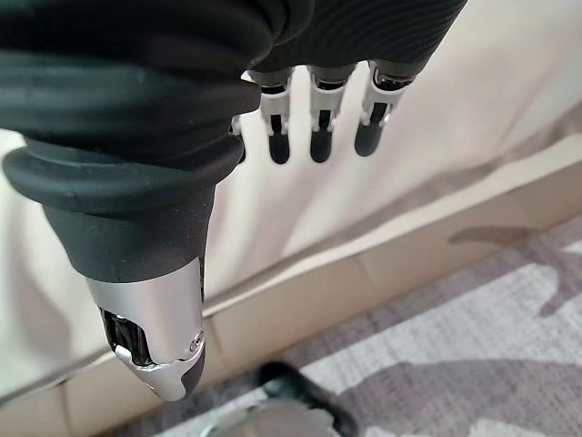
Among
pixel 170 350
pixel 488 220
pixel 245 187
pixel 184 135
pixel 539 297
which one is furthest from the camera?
pixel 539 297

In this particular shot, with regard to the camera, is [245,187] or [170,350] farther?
[245,187]

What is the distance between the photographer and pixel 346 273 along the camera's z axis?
0.379 m

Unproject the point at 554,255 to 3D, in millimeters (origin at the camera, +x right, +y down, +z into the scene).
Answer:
(565, 45, 587)

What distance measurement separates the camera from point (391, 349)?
0.557m

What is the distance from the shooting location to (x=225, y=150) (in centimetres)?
6.4

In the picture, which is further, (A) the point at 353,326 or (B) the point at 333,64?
(A) the point at 353,326

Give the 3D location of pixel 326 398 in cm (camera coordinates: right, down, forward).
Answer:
(9.1, 30.7, 53.8)

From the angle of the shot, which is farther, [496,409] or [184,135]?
[496,409]

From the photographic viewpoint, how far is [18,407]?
1.165 feet

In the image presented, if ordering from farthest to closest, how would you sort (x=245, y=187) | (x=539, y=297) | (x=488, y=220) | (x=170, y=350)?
(x=539, y=297)
(x=488, y=220)
(x=245, y=187)
(x=170, y=350)

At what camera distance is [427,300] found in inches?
22.97

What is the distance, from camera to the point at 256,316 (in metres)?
0.375

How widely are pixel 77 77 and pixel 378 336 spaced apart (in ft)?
2.020

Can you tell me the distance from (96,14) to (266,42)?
3.1 cm

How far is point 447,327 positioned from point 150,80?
65.7cm

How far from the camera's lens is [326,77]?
11.1cm

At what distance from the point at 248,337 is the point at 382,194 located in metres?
0.243

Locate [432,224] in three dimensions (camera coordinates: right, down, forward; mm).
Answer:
(206, -12, 385)

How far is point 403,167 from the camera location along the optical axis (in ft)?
1.001

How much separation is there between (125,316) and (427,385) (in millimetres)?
610

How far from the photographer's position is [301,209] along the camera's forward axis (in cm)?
30.0

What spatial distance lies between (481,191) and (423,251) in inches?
4.39
